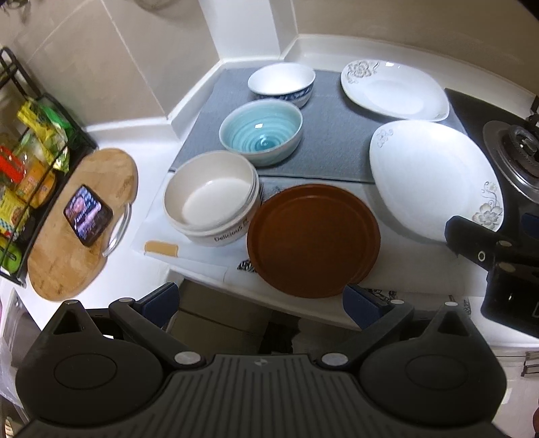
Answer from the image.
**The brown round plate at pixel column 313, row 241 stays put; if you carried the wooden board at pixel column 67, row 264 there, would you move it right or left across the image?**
right

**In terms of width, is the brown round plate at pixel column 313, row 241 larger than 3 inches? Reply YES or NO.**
YES.

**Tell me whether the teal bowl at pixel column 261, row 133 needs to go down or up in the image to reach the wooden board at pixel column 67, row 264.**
down

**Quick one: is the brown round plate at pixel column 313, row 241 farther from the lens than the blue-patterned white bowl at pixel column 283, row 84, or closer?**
closer

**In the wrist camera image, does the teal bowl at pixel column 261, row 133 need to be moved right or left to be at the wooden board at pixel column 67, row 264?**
left

